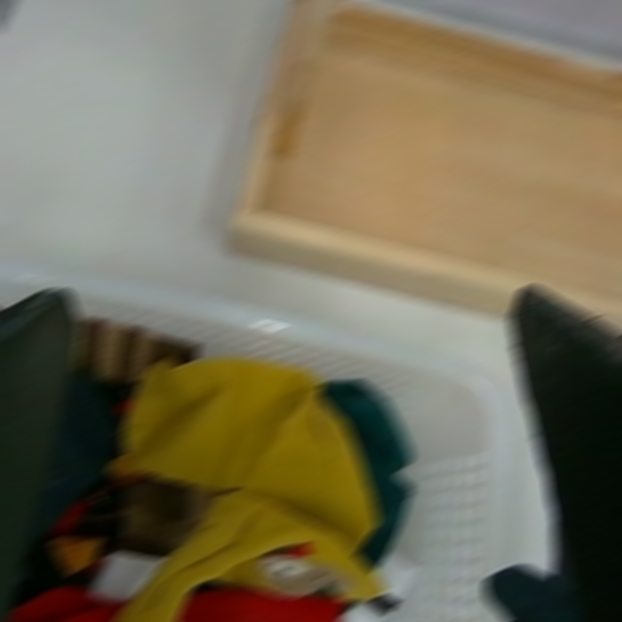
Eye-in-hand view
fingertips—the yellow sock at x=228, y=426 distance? 32.4 centimeters
